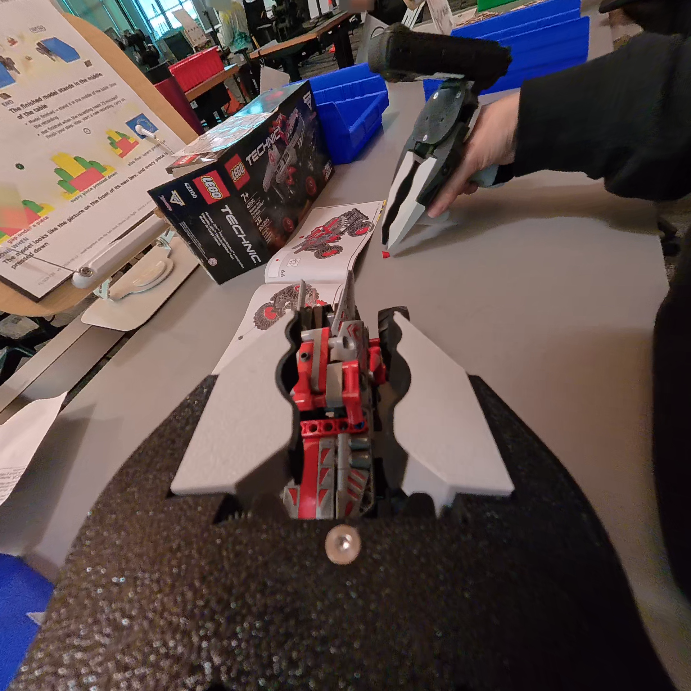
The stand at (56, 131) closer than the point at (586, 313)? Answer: Nope.
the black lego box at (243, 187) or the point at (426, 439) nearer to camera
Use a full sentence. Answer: Looking at the black lego box at (243, 187) and the point at (426, 439), what sits nearer the lens is the point at (426, 439).
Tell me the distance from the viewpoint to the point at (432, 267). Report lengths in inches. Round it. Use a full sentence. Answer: The point at (432, 267) lies at roughly 13 in from the camera.
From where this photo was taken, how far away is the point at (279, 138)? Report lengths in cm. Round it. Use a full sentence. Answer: Relative to the camera, the point at (279, 138) sits at a depth of 41 cm.
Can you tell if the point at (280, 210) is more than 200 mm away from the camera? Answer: Yep.
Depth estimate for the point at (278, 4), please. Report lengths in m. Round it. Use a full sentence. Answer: From the lens, the point at (278, 4) is about 2.47 m away.
